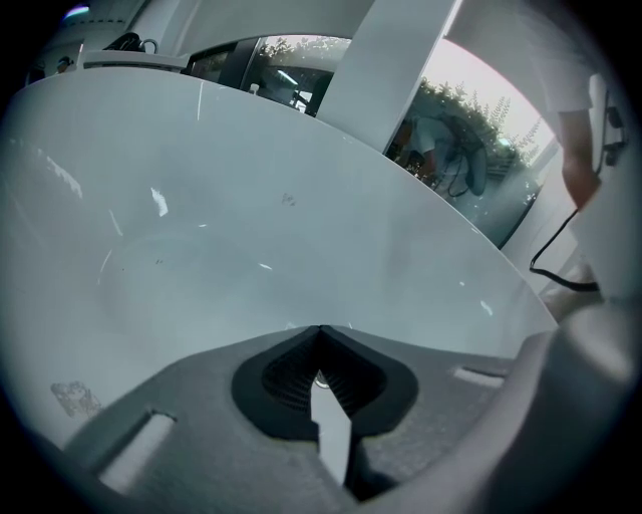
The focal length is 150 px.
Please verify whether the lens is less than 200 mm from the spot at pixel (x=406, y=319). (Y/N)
N
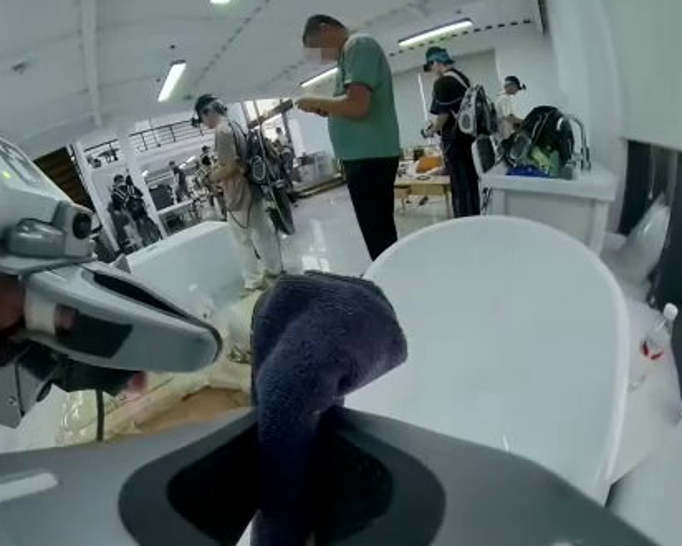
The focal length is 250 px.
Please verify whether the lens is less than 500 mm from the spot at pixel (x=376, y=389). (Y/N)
N
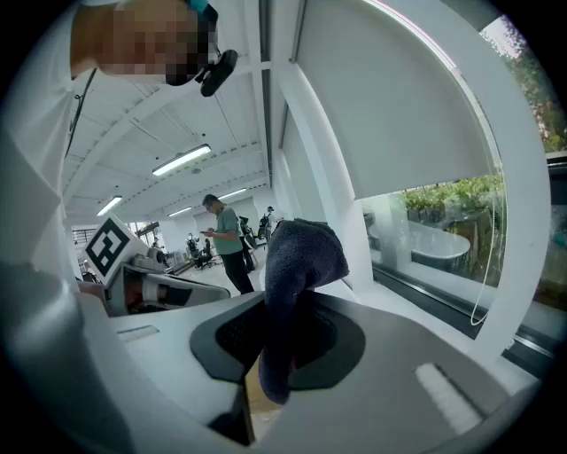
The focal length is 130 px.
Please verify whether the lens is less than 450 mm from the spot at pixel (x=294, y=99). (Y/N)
N
